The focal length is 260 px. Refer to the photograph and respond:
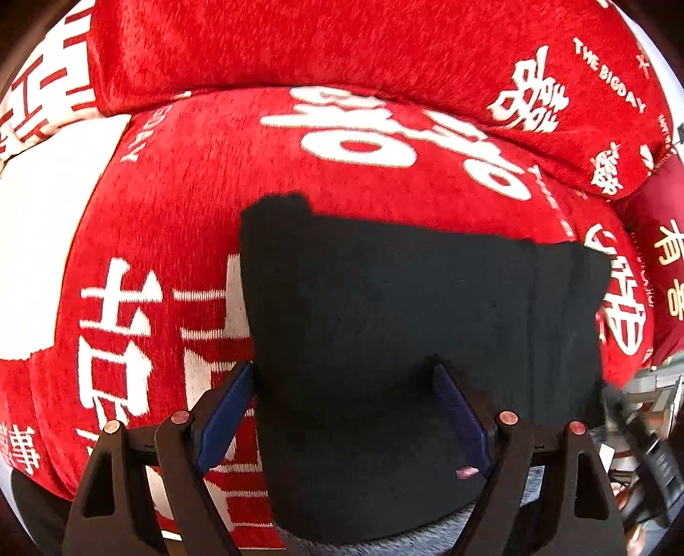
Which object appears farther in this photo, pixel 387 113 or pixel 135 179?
pixel 387 113

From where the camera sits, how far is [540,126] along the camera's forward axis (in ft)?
1.00

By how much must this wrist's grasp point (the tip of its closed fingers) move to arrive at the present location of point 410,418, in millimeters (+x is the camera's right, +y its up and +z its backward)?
(37, -35, -1)

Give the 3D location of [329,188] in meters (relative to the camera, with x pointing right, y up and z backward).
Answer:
(-0.012, 0.087, -0.211)

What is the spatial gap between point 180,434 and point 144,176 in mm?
247

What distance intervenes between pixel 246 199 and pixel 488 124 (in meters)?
0.41

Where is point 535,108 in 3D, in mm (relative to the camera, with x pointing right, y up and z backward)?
(325, 309, -275)

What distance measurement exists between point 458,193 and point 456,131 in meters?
0.16

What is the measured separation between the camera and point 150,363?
13.5cm

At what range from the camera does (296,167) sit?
215mm

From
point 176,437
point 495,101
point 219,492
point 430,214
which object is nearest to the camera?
point 176,437

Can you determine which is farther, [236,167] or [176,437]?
[236,167]

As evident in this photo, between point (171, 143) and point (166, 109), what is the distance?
11.3 cm

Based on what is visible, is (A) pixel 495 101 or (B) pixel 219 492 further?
(A) pixel 495 101

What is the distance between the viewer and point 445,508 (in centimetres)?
11.7

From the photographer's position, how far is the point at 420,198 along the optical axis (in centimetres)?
22.9

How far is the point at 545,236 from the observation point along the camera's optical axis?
10.64 inches

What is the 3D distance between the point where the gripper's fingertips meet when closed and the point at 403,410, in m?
0.04

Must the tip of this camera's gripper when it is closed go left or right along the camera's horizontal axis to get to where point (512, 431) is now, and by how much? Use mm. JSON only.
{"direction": "right", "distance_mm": 55}

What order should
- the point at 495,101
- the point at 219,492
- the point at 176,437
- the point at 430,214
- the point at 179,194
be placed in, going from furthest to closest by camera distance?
the point at 495,101
the point at 430,214
the point at 179,194
the point at 219,492
the point at 176,437

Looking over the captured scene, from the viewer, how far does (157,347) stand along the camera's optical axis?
14.0cm

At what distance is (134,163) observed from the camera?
0.635ft

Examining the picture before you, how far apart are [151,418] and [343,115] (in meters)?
0.35

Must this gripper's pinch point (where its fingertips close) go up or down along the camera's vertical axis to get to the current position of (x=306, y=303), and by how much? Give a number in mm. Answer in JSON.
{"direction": "up", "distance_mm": 29}

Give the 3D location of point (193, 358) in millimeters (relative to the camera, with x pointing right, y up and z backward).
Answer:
(-94, -42, -144)

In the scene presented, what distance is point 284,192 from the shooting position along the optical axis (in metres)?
0.20

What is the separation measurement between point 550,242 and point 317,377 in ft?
1.12
